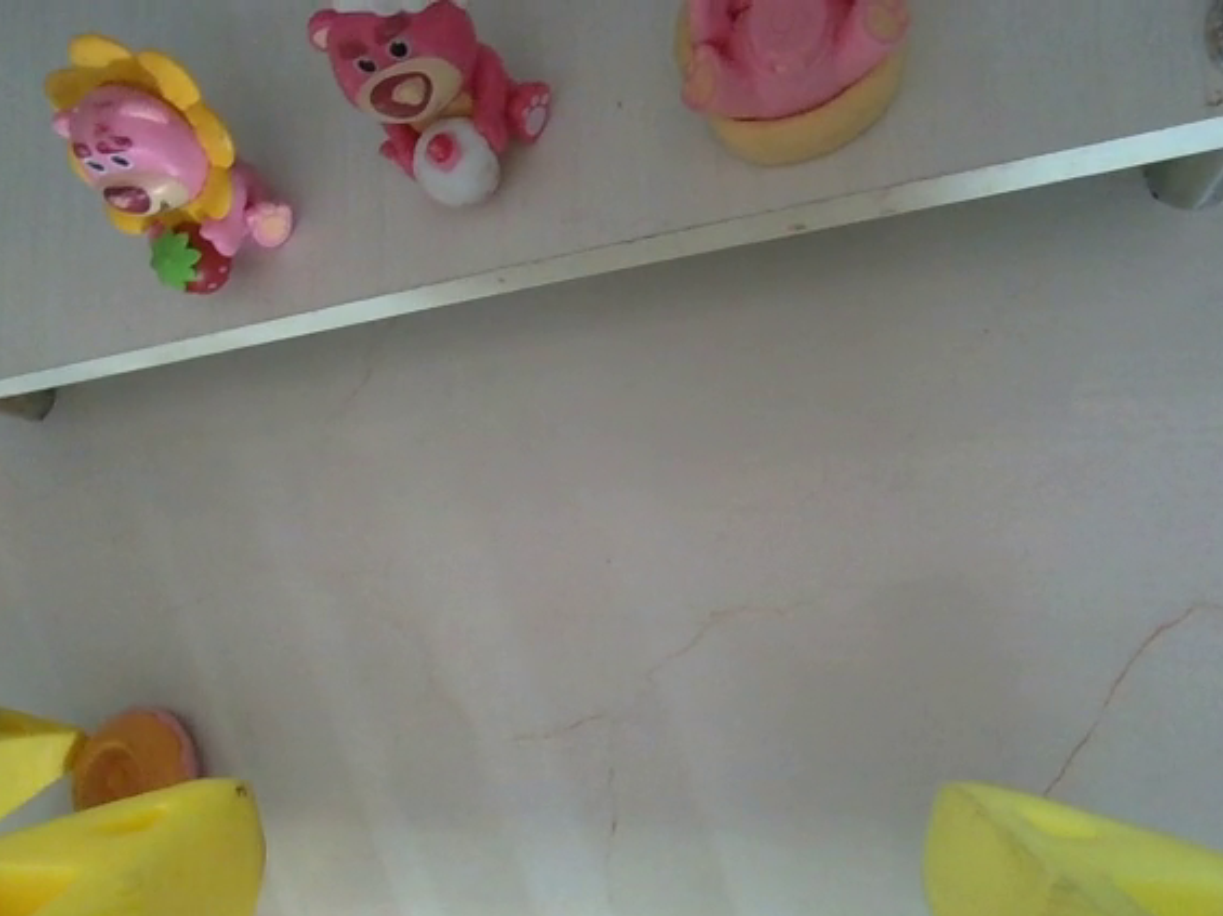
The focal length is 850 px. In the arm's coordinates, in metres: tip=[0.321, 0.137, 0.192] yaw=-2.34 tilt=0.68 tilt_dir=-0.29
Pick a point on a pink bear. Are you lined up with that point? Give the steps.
Pink bear: pixel (771, 59)
Going straight down, the gripper lands at: (797, 698)
Error right in the picture ≈ 0.010 m, after correcting for the viewing angle (in raw pixels, the point is left of the landing spot)
Error up in the picture ≈ 0.143 m
Picture right, in the arm's axes = (cos(yaw), sin(yaw)) = (cos(-2.34), sin(-2.34)) = (-0.696, -0.718)
Picture up, in the arm's axes = (-sin(yaw), cos(yaw)) = (0.718, -0.696)
Move = error right × picture right + error up × picture up = 0.010 × (-0.696, -0.718) + 0.143 × (0.718, -0.696) = (0.096, -0.107) m
Target = tip + move = (0.321, 0.137) + (0.096, -0.107) = (0.417, 0.030) m
Length of the move = √(0.096² + (-0.107)²) = 0.144 m
Lined up (within 0.02 m)? 0.144 ≥ 0.02, so no
